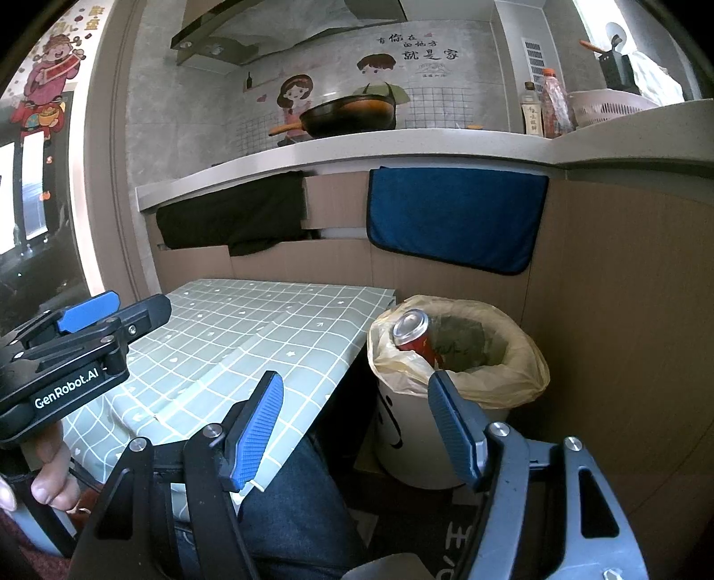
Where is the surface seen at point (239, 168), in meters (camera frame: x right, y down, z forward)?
(-0.296, -0.342, 0.596)

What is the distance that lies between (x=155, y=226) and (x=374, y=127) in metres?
0.873

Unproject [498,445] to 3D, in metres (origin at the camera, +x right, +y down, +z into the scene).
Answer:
(0.043, 0.043, 0.067)

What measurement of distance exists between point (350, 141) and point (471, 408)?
1.797 ft

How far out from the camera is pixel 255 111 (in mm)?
1060

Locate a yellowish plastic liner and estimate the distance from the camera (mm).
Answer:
[521, 369], 301 mm

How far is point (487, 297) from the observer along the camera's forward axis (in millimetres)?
558

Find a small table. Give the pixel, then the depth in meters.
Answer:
(250, 329), 0.478 meters

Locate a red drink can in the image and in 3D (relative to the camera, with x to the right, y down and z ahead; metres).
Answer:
(413, 335), at (0.075, 0.043, 0.350)

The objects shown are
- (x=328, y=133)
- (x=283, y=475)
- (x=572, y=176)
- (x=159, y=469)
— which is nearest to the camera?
(x=159, y=469)

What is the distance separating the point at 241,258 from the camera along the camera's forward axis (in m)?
0.739

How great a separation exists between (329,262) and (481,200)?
37.4cm

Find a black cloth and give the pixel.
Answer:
[232,218]

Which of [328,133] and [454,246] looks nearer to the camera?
[454,246]

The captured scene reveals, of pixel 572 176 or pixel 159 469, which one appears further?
pixel 572 176

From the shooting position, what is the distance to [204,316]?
53.2 centimetres

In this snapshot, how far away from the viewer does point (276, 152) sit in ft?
1.800

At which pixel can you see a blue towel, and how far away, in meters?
(455, 218), 0.511 meters

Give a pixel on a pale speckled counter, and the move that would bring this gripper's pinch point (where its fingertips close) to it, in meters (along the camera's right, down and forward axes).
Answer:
[357,150], offset (0.002, -0.345, 0.367)

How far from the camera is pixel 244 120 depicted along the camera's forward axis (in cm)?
109.7

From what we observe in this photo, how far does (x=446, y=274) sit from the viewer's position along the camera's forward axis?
1.875 ft

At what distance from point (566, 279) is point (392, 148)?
41.9 cm

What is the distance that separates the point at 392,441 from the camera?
383 mm
